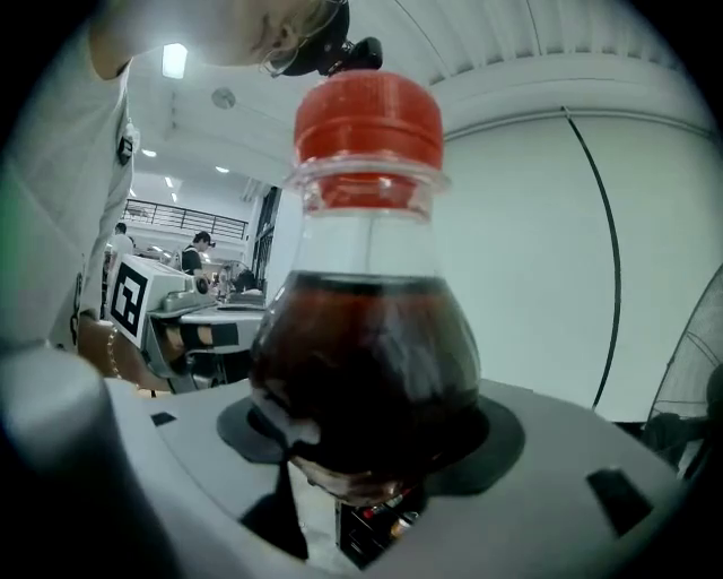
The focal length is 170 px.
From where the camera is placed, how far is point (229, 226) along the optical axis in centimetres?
544.5

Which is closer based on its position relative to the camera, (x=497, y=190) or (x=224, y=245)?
(x=497, y=190)

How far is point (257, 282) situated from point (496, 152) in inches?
223.66

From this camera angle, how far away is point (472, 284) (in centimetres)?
93.0

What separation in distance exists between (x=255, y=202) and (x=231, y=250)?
2.084 meters

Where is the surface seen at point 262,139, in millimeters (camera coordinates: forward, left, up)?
(1393, 1149, 1646)

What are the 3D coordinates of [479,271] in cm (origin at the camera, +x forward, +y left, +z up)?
(90.5, -68.1, 8.5)

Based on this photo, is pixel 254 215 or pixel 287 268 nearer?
pixel 287 268

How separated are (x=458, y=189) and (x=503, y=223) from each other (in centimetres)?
39.4

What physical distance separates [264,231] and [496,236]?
5.461 metres

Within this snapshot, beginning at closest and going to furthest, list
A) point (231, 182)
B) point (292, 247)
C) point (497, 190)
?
1. point (497, 190)
2. point (292, 247)
3. point (231, 182)

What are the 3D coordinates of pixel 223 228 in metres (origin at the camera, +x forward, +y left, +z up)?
(5.283, 5.459, 2.203)

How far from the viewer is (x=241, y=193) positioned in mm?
5604

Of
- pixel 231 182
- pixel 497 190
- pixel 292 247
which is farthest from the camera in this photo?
pixel 231 182

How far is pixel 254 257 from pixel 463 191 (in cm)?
605.8

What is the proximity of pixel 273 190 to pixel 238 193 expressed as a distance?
2050 mm

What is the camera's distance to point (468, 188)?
0.950m

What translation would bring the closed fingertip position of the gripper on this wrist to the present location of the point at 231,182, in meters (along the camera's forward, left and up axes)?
(5.002, 5.288, 4.149)

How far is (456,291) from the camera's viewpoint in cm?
99.6

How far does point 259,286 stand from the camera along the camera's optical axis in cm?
446.7

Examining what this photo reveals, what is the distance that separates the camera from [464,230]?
97.4 cm

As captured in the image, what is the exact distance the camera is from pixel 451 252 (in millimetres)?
1034

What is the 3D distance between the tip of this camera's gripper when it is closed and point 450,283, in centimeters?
107.9

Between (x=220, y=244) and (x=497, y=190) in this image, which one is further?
(x=220, y=244)

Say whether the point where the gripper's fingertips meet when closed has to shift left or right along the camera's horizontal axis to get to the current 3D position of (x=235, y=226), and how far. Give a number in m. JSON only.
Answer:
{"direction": "left", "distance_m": 5.093}

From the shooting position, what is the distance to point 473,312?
35.97 inches
